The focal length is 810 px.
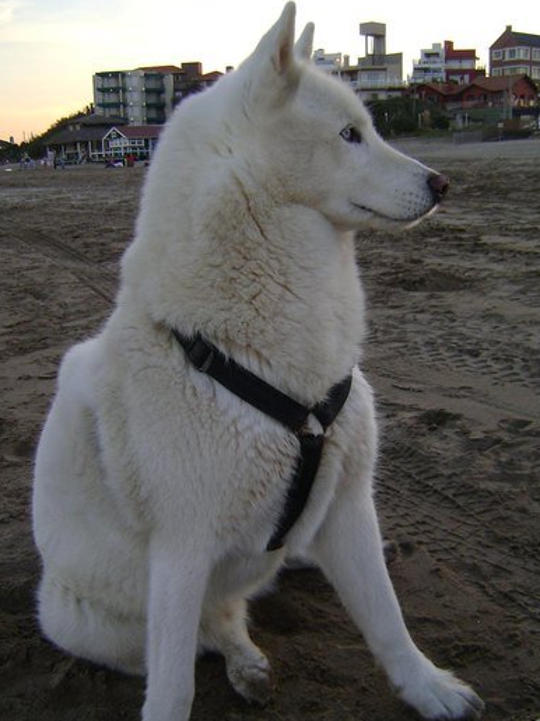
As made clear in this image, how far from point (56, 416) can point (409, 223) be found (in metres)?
1.21

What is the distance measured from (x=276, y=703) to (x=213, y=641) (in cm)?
28

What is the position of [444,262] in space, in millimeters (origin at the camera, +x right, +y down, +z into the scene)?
(1718, -965, 8000)

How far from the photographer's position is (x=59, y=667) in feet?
8.61

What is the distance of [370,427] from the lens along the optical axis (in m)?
2.37

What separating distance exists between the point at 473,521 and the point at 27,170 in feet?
169

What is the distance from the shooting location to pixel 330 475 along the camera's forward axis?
88.6 inches

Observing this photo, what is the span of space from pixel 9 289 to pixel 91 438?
21.3ft

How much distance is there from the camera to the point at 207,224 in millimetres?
2164

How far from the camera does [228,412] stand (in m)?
2.13

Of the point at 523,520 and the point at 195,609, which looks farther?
the point at 523,520

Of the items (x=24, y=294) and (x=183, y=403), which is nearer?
(x=183, y=403)

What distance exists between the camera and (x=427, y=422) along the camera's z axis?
4.30 metres

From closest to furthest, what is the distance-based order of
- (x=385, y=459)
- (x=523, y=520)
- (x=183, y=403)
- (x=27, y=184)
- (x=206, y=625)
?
(x=183, y=403)
(x=206, y=625)
(x=523, y=520)
(x=385, y=459)
(x=27, y=184)

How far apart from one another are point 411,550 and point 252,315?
4.81 feet

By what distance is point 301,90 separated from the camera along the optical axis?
222cm

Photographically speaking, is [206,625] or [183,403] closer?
[183,403]

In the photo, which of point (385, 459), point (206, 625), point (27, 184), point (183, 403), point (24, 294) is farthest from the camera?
point (27, 184)

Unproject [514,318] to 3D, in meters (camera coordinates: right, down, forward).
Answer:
(1.78, -0.31, 5.90)

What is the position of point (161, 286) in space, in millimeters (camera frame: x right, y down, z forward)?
(-293, -200, 2209)

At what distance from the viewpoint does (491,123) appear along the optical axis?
152ft

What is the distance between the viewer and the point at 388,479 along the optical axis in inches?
148

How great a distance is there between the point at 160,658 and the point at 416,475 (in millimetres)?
1890
